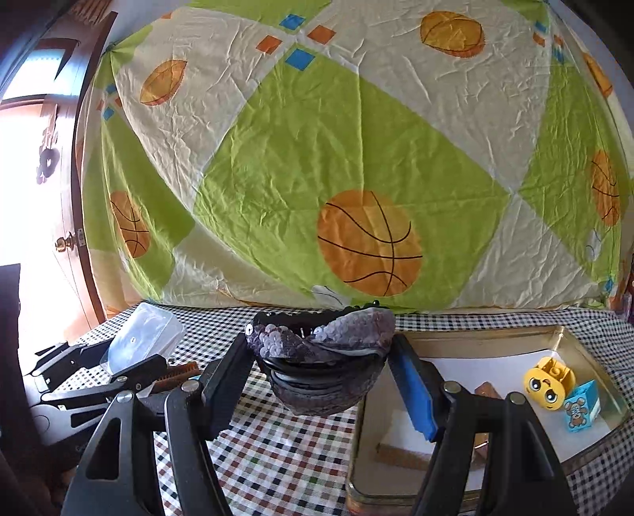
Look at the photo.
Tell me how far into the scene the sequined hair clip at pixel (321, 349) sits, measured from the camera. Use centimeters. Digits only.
9.3
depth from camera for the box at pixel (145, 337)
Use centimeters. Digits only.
16.0
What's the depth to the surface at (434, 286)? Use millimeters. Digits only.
345
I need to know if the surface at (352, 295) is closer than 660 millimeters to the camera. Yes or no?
yes
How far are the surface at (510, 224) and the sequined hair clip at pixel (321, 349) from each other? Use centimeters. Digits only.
37.1
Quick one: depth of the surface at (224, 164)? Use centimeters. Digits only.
34.4
